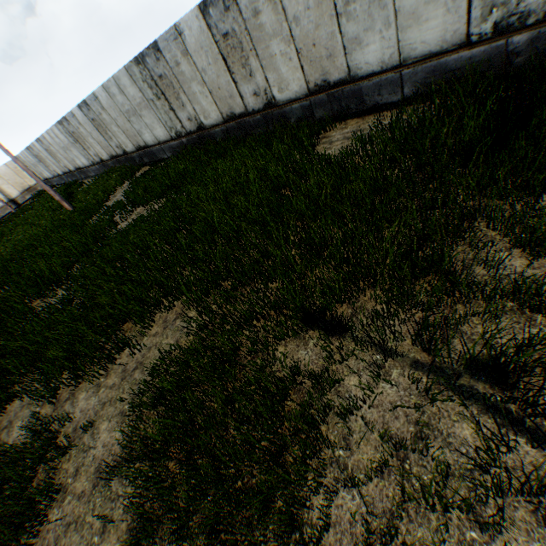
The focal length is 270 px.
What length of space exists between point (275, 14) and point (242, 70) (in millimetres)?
1808

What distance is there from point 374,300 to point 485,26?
18.9 feet

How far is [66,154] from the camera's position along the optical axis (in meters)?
20.5

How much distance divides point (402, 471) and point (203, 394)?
227 cm

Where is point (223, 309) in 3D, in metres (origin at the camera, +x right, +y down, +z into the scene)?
(-0.82, 0.60, 4.54)

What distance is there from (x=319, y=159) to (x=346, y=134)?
4.49ft

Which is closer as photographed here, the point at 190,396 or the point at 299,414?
the point at 299,414

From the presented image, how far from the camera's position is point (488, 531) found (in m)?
1.87

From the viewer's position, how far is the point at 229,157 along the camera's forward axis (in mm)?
8992

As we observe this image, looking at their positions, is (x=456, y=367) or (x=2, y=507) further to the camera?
(x=2, y=507)

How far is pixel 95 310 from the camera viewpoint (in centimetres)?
580

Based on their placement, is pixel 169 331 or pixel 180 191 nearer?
pixel 169 331

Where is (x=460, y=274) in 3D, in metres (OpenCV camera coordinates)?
(2.02, 0.01, 2.95)

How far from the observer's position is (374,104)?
22.7ft

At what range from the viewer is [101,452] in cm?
366

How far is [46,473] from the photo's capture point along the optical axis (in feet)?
12.5

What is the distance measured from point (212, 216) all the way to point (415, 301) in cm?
496

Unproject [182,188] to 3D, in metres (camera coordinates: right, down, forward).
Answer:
(-2.84, -2.65, 8.62)

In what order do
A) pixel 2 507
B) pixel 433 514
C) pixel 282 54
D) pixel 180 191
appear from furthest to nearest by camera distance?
pixel 180 191
pixel 282 54
pixel 2 507
pixel 433 514

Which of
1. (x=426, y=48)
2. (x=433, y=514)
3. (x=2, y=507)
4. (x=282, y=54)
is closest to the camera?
(x=433, y=514)

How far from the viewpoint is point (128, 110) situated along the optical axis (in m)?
12.4

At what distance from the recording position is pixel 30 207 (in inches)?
939

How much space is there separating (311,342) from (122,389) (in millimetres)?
3206
